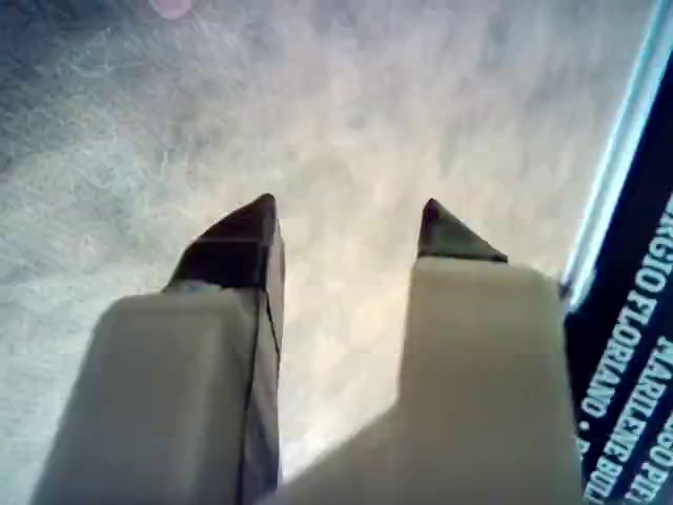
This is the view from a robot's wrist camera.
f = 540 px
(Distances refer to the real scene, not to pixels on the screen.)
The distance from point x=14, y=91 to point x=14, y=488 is eleven centimetres.
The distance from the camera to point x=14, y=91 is eleven centimetres.
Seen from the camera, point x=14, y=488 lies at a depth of fifteen centimetres.
